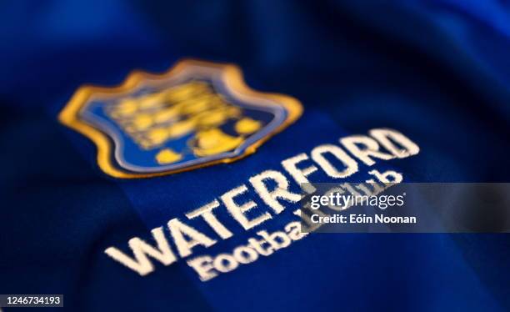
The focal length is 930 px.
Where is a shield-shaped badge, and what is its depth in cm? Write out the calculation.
Pixel: (177, 118)
Opposite edges: (64, 123), (301, 108)
Size in the image = √((301 − 64)² + (123 − 108)²) = 237 px
True size ≈ 6.3 cm
Depth = focal length × true size ÷ size in the image = 930 × 6.3 ÷ 237 = 24.7 cm
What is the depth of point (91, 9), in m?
0.272
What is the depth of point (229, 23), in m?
0.276
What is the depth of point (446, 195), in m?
0.215
